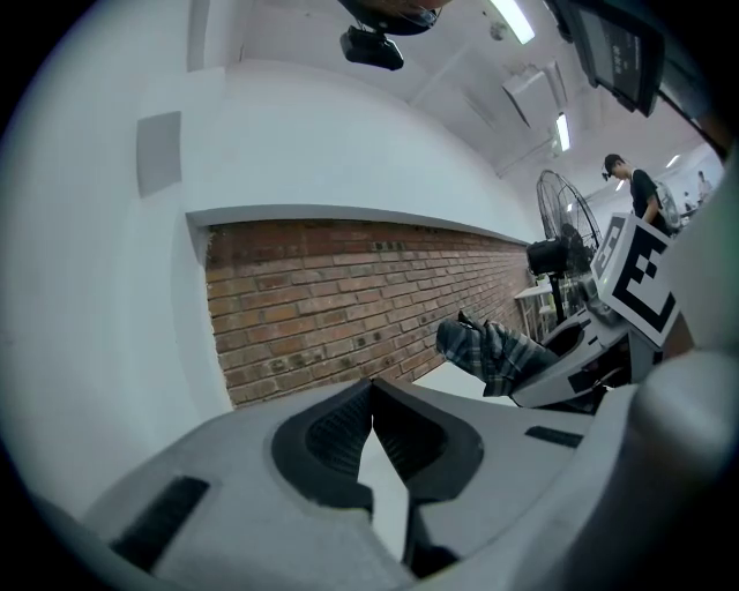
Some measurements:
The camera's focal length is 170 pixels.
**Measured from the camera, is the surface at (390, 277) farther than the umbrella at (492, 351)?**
yes

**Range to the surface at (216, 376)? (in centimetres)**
approx. 40.7 centimetres

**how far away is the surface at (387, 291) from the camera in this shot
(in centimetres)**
approx. 81.4 centimetres

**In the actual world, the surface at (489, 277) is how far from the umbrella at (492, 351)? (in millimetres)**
approx. 1583 millimetres

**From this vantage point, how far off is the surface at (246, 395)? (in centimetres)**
approx. 45.8 centimetres

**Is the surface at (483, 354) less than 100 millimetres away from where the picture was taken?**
no

